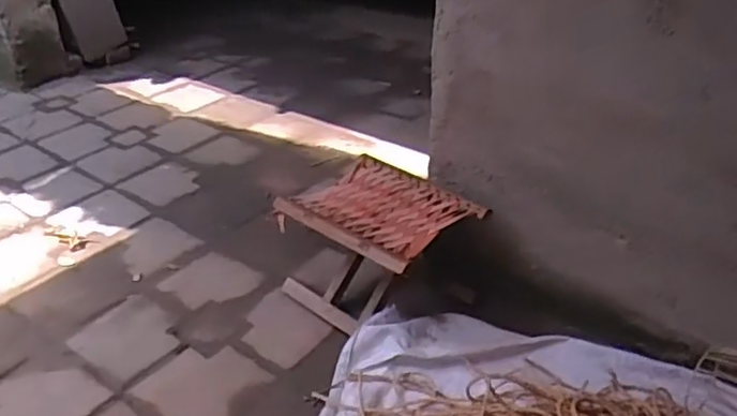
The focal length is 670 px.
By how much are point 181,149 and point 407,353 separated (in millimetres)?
1081

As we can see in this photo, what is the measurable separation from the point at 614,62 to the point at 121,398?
1002mm

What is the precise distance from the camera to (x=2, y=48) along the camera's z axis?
91.53 inches

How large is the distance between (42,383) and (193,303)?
312 mm

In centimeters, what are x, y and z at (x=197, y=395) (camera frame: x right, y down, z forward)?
(-30.5, 33.3, 118.7)

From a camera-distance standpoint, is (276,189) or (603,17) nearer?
(603,17)

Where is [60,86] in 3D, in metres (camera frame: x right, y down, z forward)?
(-1.132, -0.447, 2.445)

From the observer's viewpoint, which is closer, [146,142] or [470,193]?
[470,193]

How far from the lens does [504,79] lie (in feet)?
3.852

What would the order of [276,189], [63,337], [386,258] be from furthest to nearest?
[276,189], [63,337], [386,258]

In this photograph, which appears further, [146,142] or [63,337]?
[146,142]

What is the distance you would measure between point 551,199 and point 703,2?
45.8 cm

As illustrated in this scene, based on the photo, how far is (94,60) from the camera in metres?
2.588

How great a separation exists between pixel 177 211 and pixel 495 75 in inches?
35.88

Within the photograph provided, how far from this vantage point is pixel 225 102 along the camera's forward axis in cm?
230.5

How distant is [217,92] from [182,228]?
34.37 inches

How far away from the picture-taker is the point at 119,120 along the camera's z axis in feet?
7.197

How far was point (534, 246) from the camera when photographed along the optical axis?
4.385 ft

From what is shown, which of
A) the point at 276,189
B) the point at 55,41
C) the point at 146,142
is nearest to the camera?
the point at 276,189

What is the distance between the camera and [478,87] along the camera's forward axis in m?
1.208

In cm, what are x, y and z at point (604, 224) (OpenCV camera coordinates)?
(43.6, 3.1, 122.7)

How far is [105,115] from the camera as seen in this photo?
2.223 meters

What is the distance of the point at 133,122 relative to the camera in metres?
2.175
